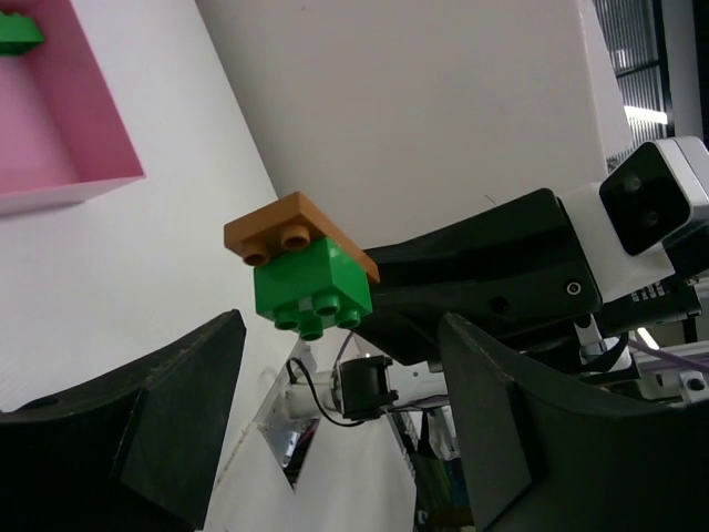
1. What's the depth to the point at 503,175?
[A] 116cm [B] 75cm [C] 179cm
[B]
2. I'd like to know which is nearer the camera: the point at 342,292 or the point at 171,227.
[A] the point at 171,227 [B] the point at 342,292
[B]
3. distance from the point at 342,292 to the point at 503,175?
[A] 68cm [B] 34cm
[A]
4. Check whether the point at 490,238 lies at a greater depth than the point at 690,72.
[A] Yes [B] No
[B]
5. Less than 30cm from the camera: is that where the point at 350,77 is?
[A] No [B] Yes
[A]
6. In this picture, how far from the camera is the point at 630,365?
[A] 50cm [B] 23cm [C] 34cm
[A]
